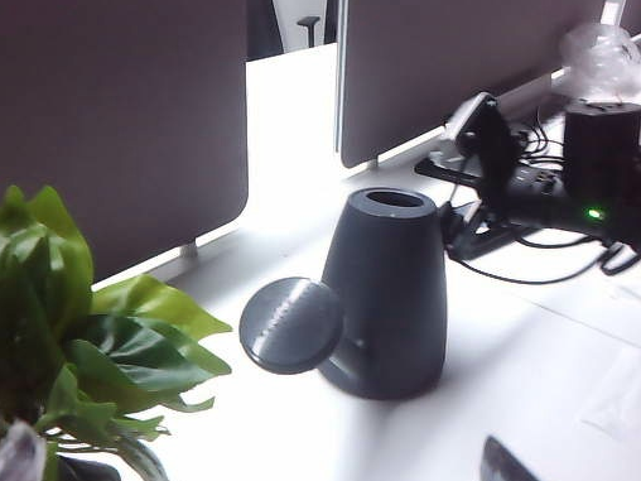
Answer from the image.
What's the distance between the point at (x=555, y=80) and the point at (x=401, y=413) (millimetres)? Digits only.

1174

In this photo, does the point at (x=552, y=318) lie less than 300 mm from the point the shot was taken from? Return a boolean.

False

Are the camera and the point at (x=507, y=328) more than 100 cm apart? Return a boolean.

False

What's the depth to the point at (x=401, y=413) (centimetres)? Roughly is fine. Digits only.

51

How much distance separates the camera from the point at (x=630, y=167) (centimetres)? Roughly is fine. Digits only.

48

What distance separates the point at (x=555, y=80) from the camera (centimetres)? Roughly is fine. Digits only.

142

